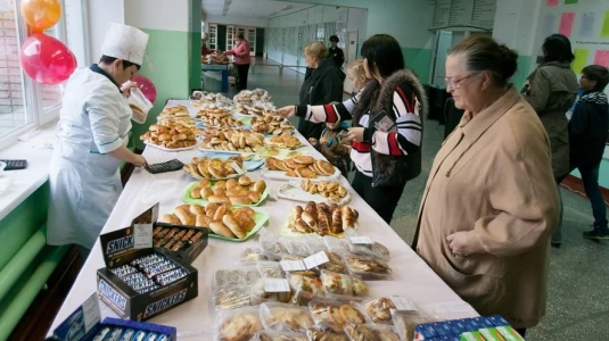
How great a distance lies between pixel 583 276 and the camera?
2995mm

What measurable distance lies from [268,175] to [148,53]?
3.43 meters

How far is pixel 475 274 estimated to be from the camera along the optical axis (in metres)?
1.39

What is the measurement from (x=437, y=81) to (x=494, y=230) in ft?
31.3

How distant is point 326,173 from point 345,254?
3.20ft

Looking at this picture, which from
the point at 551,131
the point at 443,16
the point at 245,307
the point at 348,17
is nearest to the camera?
the point at 245,307

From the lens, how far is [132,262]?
48.1 inches

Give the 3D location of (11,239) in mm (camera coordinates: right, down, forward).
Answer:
(-1419, 335, 2171)

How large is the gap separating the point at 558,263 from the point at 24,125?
13.1 ft

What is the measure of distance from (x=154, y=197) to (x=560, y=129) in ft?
10.2

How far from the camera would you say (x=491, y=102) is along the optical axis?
1.37 meters

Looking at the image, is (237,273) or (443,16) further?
(443,16)

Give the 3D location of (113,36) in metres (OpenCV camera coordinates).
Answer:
(-0.96, -0.67, 2.24)

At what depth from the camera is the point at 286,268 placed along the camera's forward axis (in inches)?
49.6

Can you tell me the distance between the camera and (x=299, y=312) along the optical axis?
1076 millimetres

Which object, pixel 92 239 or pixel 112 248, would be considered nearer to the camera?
pixel 112 248

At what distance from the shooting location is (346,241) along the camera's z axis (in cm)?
149

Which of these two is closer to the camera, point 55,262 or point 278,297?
point 278,297

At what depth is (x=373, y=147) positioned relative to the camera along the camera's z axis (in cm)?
216

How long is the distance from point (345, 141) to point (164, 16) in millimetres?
3111

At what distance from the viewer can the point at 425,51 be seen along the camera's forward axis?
1032 centimetres

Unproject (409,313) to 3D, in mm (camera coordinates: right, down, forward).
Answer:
(267, 364, 1102)

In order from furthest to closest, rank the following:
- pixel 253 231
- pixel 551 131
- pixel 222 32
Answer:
pixel 222 32 > pixel 551 131 > pixel 253 231
